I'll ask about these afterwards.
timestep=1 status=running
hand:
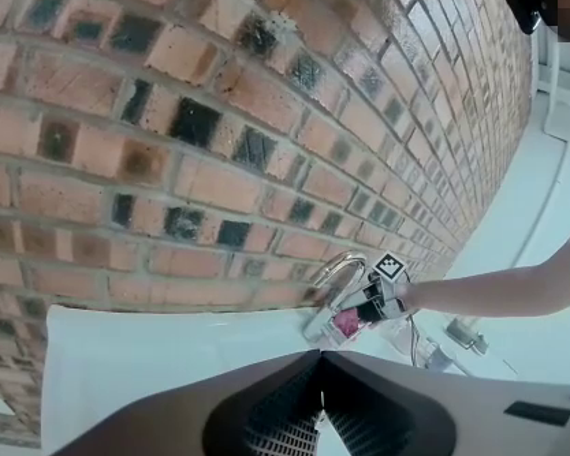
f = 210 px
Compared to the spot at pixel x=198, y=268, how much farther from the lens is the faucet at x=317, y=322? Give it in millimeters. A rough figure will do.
129 mm
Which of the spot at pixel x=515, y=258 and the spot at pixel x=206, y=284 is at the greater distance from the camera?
the spot at pixel x=515, y=258
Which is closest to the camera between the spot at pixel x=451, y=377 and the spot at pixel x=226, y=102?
the spot at pixel x=451, y=377
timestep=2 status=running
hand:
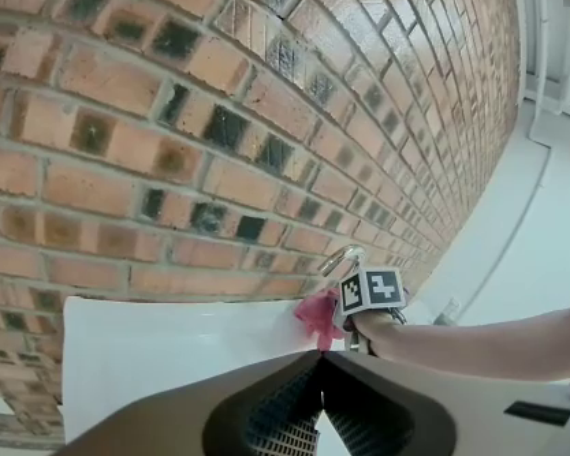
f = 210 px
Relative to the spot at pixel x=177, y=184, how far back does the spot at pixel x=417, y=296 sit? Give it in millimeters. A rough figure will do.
1128 mm
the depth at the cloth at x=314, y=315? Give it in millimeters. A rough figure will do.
451 mm
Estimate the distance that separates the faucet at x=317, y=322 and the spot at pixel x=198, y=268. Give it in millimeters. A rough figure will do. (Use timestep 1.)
290 mm
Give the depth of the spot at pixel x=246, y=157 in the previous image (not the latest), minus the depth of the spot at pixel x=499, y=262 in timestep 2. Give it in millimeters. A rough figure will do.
-715 mm
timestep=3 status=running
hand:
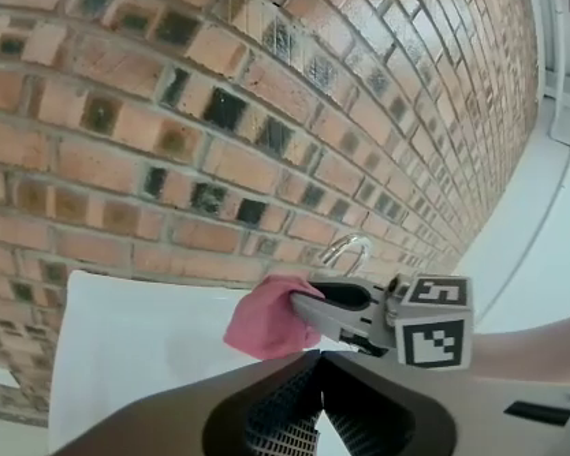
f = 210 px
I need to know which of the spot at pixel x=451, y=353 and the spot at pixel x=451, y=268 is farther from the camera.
the spot at pixel x=451, y=268
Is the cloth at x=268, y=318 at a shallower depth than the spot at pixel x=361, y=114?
yes
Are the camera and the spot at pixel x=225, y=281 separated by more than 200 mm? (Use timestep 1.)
yes
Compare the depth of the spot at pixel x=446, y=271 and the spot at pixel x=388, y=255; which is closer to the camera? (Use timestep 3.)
the spot at pixel x=388, y=255
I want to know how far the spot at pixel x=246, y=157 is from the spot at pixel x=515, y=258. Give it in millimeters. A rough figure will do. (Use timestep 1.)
1717 mm
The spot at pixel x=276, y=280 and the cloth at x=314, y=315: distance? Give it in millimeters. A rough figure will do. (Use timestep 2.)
123 mm
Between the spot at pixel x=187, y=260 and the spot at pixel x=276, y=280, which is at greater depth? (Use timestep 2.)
the spot at pixel x=276, y=280
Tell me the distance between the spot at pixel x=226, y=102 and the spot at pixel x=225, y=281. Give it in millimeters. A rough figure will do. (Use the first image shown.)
268 mm
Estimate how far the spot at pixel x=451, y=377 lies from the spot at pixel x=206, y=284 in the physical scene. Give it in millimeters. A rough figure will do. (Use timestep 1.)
345 mm
